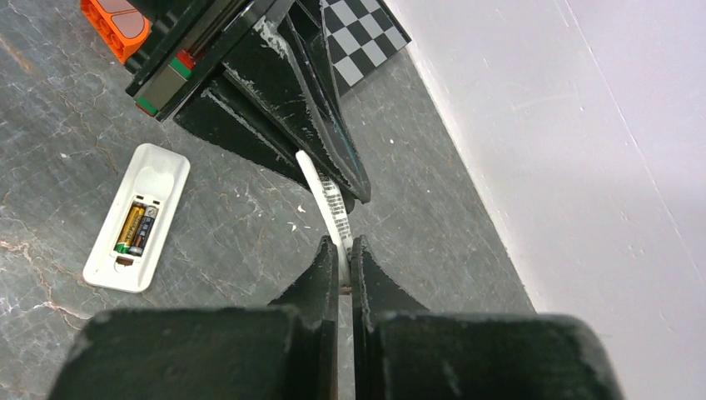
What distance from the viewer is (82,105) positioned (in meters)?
0.324

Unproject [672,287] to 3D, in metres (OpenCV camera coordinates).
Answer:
(0.464, 0.124, 0.516)

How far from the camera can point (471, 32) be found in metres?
0.589

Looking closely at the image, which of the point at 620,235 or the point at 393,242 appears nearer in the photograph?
the point at 393,242

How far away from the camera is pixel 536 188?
60.3 centimetres

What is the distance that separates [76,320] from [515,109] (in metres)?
0.621

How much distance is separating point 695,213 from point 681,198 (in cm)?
2.5

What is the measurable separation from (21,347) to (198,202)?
0.169 meters

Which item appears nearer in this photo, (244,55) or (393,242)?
(244,55)

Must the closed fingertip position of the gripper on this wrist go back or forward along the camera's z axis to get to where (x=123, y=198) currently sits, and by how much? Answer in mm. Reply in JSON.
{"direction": "forward", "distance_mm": 158}

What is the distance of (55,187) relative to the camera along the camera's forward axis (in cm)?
29.5

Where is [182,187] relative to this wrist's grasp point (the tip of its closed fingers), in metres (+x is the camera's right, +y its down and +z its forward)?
(-0.159, -0.029, 0.192)

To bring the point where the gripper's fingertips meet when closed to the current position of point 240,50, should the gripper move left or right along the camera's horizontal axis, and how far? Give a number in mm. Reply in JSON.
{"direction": "left", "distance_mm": 34}

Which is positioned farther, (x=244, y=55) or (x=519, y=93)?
(x=519, y=93)

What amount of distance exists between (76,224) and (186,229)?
0.280 feet

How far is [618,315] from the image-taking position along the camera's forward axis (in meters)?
0.581

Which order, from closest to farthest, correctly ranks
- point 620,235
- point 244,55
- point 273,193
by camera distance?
point 244,55, point 273,193, point 620,235

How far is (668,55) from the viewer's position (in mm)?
437

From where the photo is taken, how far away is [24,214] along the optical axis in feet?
0.918

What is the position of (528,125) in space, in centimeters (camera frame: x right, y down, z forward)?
(28.6, -12.2, 57.9)

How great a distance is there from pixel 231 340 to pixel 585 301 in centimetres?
72.6

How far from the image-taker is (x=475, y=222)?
2.031ft

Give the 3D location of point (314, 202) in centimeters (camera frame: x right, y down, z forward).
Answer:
(-4.5, 0.1, 44.0)

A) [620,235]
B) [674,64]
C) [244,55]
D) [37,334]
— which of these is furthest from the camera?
[620,235]

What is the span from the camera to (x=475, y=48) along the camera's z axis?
0.593 meters

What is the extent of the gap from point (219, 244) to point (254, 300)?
0.218ft

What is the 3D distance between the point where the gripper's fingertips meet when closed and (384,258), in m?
0.335
